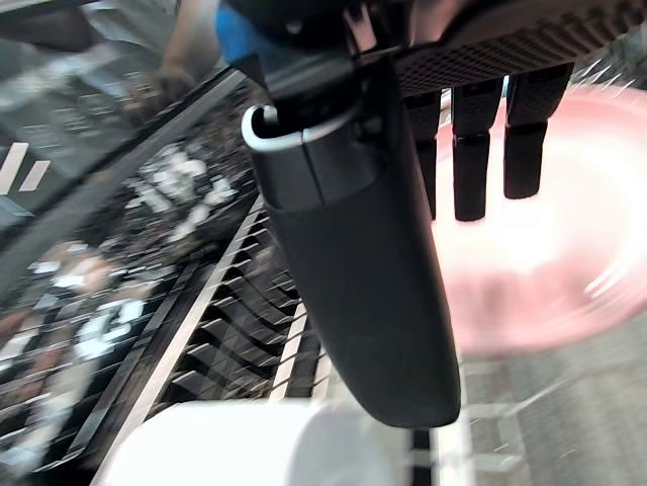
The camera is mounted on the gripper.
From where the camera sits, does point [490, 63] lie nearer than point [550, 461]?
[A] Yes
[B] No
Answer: A
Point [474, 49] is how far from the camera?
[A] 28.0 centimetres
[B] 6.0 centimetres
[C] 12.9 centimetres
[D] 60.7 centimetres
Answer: B
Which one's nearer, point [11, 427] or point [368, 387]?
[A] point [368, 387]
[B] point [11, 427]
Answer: A
